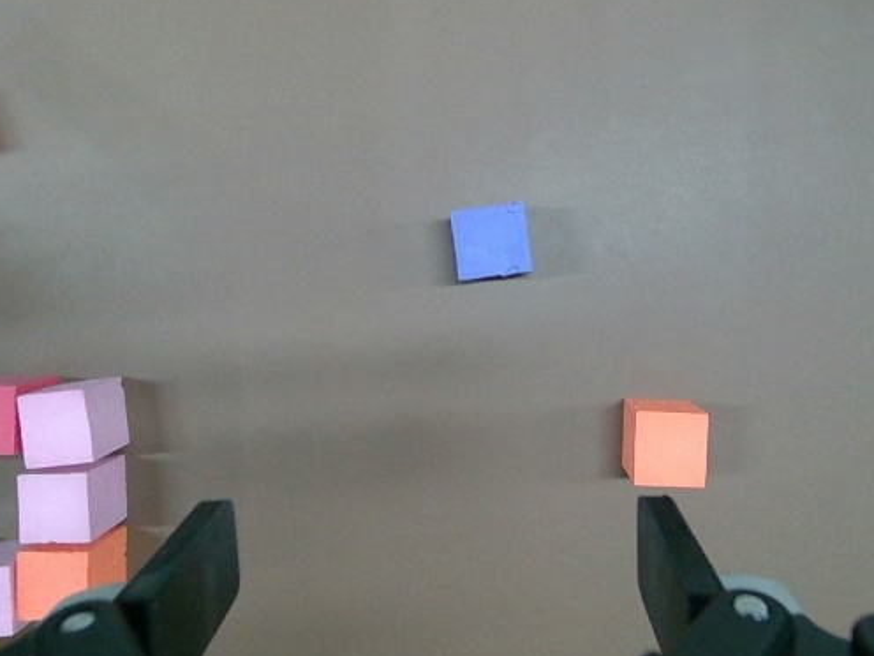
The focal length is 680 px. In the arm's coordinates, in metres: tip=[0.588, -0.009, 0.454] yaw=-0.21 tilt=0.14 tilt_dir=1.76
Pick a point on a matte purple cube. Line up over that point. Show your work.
Matte purple cube: at (488, 235)
Spot straight below the gripper: (495, 334)
Offset right in the image ≈ -0.003 m
Offset up in the image ≈ 0.087 m
Image right, in the arm's axes = (cos(yaw), sin(yaw)) = (cos(-0.21), sin(-0.21)) = (0.978, -0.208)
Image up, in the arm's axes = (-sin(yaw), cos(yaw)) = (0.208, 0.978)
Move = offset right · image right + offset up · image up = -0.003 · (0.978, -0.208) + 0.087 · (0.208, 0.978) = (0.015, 0.086) m
Target = tip + move = (0.588, -0.009) + (0.015, 0.086) = (0.603, 0.077) m
Length of the move = √(0.015² + 0.086²) = 0.087 m
Already lined up (within 0.02 m)? 0.087 ≥ 0.02, so no
